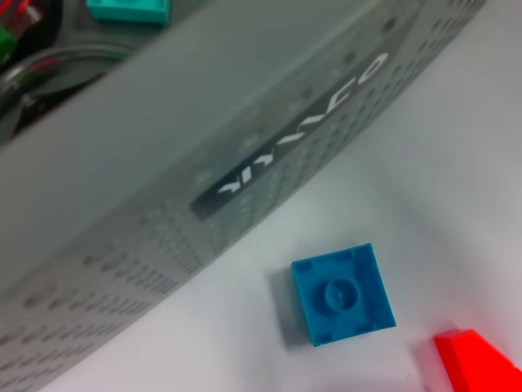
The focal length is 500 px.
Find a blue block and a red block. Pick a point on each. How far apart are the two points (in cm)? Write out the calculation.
Blue block: at (342, 295), depth ≈ 18.6 cm
Red block: at (477, 359), depth ≈ 17.7 cm
Offset in the image plane ≈ 5.0 cm
Depth offset = 18.6 - 17.7 = 0.9 cm
Total distance = √(offset in the image plane² + depth offset²) = √(5.0² + 0.9²) = 5.1 cm
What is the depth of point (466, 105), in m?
0.211
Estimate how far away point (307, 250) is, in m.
0.196
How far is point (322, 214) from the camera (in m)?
0.199
